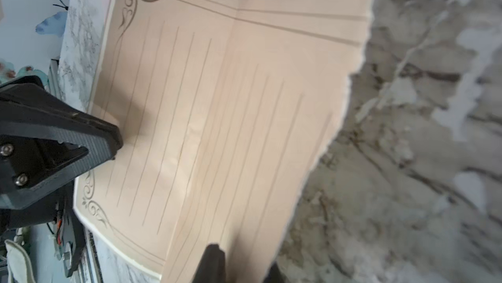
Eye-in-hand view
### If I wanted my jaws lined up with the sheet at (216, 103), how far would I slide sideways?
left: 0.3 in

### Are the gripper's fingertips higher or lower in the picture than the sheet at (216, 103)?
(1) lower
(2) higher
1

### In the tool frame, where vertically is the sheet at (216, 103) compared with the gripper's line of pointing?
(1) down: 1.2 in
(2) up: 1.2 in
2

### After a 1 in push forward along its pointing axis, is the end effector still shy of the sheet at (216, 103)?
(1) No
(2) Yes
2

